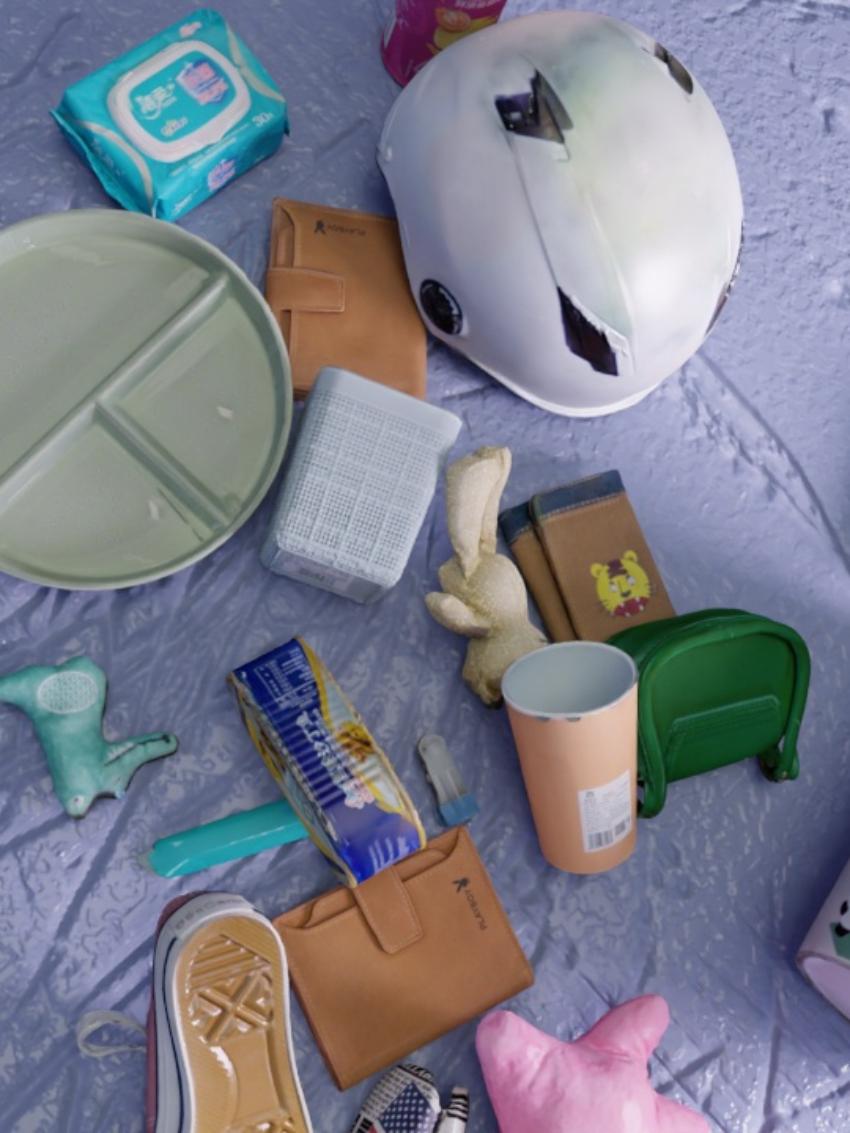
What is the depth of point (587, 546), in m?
0.91
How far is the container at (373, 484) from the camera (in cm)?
86.6
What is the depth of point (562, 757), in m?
0.81
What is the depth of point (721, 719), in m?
0.87
